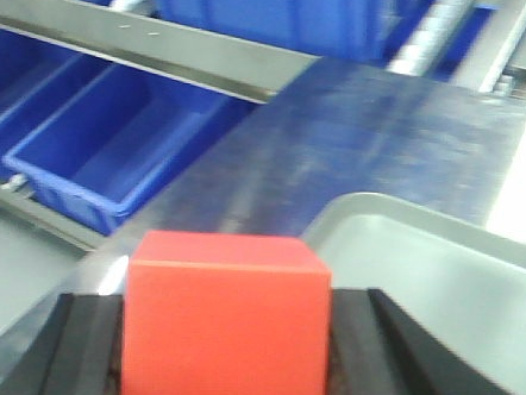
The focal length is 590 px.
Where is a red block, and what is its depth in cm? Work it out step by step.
Pixel: (225, 348)
Endpoints: (123, 345), (327, 353)
Size in the image = √((327 - 123)² + (353 - 345)²) = 204 px
Physical size ≈ 3.6 cm
Depth = focal length · physical size / size in the image = 590 · 3.6 / 204 = 10.4 cm
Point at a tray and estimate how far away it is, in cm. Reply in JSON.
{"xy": [481, 300], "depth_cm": 37.4}
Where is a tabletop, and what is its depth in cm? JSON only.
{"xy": [350, 133], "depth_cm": 54.0}
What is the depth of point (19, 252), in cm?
153.3
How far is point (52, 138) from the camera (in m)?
1.302
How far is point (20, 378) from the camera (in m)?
0.092
